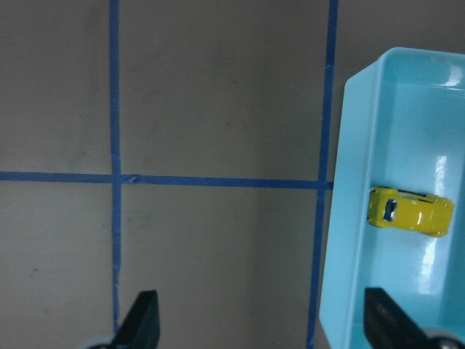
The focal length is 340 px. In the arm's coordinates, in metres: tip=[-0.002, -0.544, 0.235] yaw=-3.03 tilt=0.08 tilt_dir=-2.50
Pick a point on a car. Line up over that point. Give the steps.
Car: at (425, 214)
Where the gripper would land: (231, 209)
Gap right in the picture ≈ 0.215 m
Gap up in the picture ≈ -0.008 m
Picture right, in the arm's axes = (cos(yaw), sin(yaw)) = (cos(-3.03), sin(-3.03)) = (-0.994, -0.111)
Picture up, in the arm's axes = (-sin(yaw), cos(yaw)) = (0.111, -0.994)
Move = gap right * picture right + gap up * picture up = 0.215 * (-0.994, -0.111) + (-0.008) * (0.111, -0.994) = (-0.215, -0.016) m
Target = tip + move = (-0.002, -0.544) + (-0.215, -0.016) = (-0.217, -0.560) m
Length of the move = sqrt((-0.215)^2 + (-0.016)^2) = 0.216 m
Lined up before the move (within 0.02 m)? 0.216 >= 0.02, so no
